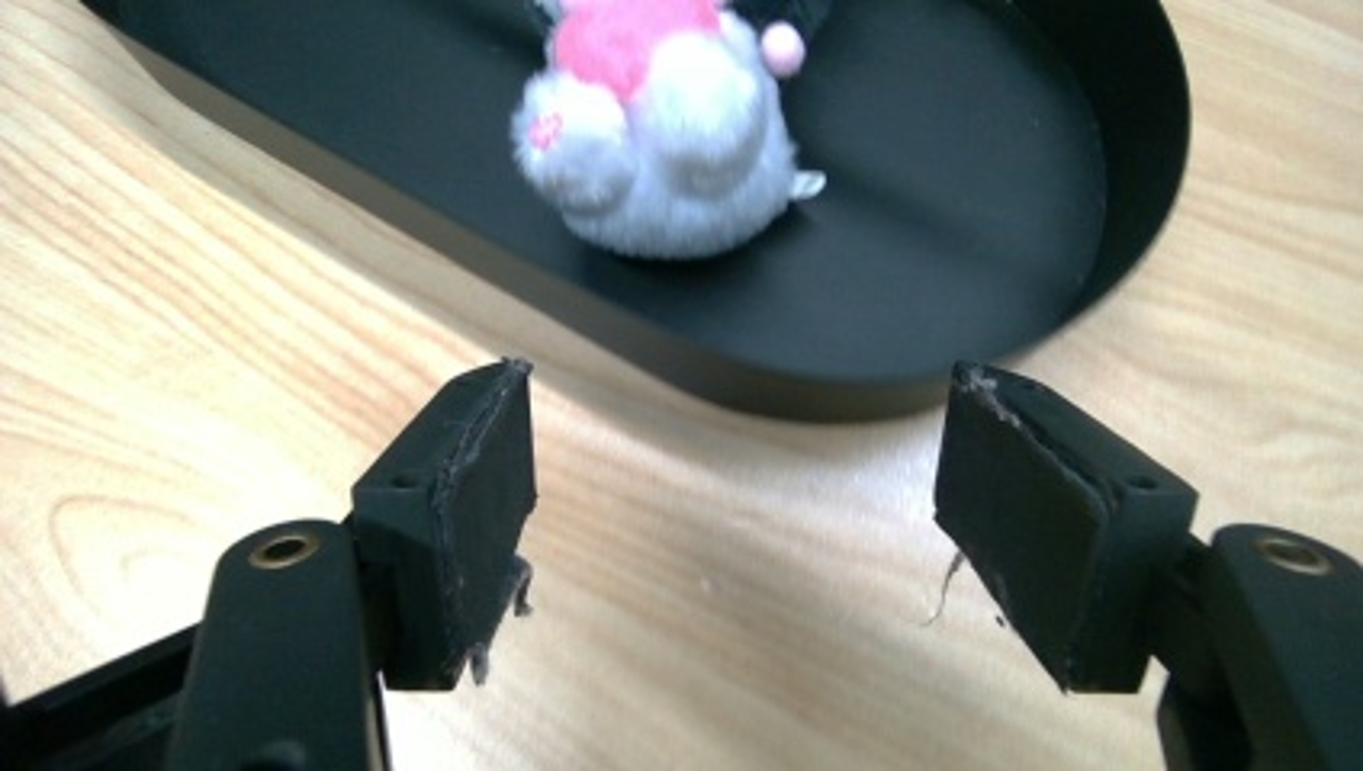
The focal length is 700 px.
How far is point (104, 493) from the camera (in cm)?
15.1
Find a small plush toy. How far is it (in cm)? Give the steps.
Pixel: (654, 149)
Opposite edges: (512, 130), (785, 130)
Apparent span = 785 - 512 = 273 px
Physical span: about 4.8 cm
Distance = focal length * physical span / apparent span = 700 * 4.8 / 273 = 12.3 cm
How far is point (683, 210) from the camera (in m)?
0.138
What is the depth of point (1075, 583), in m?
0.071
